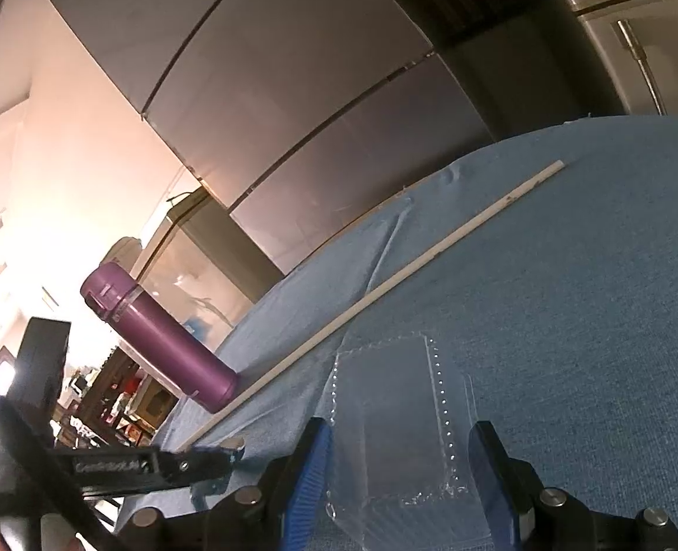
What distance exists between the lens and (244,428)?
0.301 m

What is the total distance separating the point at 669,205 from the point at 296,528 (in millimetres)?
243

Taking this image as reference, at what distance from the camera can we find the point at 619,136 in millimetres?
239

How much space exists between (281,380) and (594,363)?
263mm

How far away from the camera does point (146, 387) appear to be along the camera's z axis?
301.4cm

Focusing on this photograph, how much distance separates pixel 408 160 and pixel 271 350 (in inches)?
14.68

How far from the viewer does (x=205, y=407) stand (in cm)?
37.6

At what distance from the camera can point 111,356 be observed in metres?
2.085

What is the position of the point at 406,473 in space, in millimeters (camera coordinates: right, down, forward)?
(19, 59, 96)

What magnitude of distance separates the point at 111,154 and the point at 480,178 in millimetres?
2105

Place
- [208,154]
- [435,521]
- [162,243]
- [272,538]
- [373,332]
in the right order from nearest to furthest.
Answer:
[272,538], [435,521], [373,332], [208,154], [162,243]

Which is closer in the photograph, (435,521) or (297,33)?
(435,521)

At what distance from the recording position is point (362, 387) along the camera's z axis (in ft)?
0.418

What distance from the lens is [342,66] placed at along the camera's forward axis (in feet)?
1.644

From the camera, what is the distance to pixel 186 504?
0.275 m

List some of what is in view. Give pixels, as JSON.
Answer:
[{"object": "clear tray", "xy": [399, 446]}]

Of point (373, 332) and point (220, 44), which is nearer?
point (373, 332)

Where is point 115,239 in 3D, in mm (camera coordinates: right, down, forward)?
(-1539, -298, 2135)
